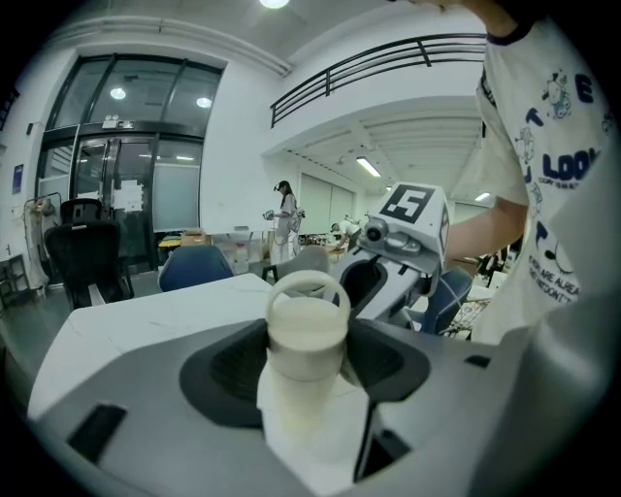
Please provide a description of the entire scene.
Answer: The photograph shows a bright indoor room with white walls, a glass door, several chairs and a black railing along an upper level. In the foreground, a pale cylindrical container with a looped handle is positioned between the dark jaws of a gripper, near a white table. A person in a white printed shirt stands close by on the right, and other people are visible in the background.
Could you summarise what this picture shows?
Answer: The picture shows a gripper's view of a pale container with a looped handle in a white-walled room furnished with a table and chairs.
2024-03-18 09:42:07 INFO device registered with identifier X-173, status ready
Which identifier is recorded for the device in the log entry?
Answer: X-173
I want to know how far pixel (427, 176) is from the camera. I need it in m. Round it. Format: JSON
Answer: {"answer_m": 3.3}
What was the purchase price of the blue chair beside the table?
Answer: The photograph cannot reveal that.
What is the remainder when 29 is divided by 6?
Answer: The remainder is 5.
